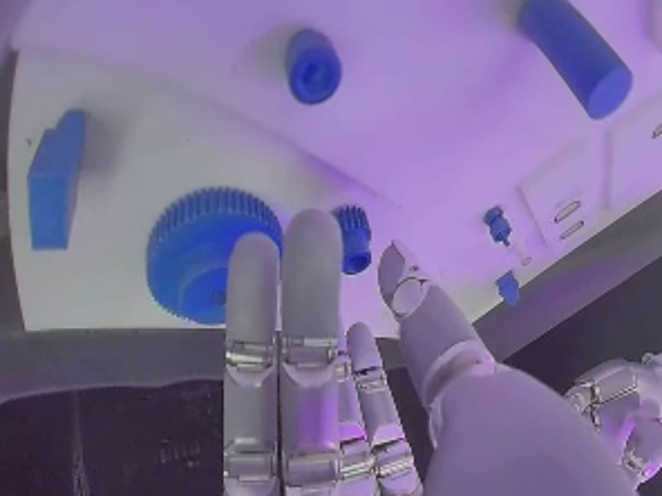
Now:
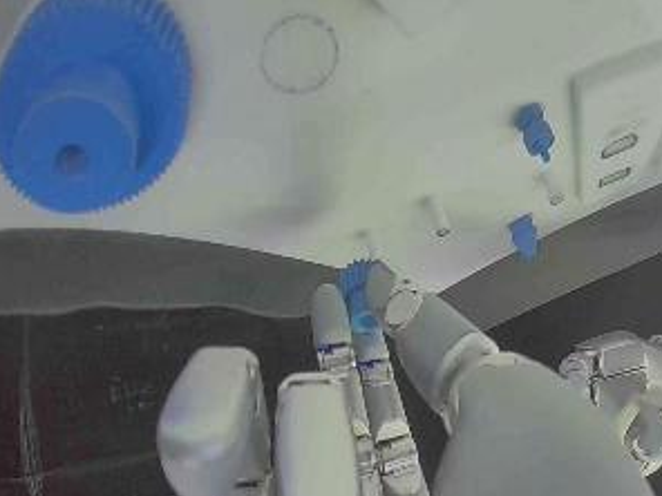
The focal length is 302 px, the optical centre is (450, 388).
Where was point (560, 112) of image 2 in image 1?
[515, 205]
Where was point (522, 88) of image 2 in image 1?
[483, 199]
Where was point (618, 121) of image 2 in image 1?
[560, 197]
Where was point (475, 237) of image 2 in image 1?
[469, 298]
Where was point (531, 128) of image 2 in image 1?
[494, 224]
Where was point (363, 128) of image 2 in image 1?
[381, 251]
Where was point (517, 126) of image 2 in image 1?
[485, 222]
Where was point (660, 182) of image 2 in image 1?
[615, 219]
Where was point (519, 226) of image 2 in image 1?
[504, 281]
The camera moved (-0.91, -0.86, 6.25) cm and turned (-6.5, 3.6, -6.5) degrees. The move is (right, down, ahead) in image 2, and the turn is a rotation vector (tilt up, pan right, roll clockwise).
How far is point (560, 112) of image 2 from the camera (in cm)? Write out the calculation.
In image 1: (515, 205)
Lens distortion: too large to triangulate
Depth ≈ 12.1 cm
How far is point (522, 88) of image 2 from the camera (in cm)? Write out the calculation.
In image 1: (483, 199)
Lens distortion: too large to triangulate
Depth ≈ 10.2 cm
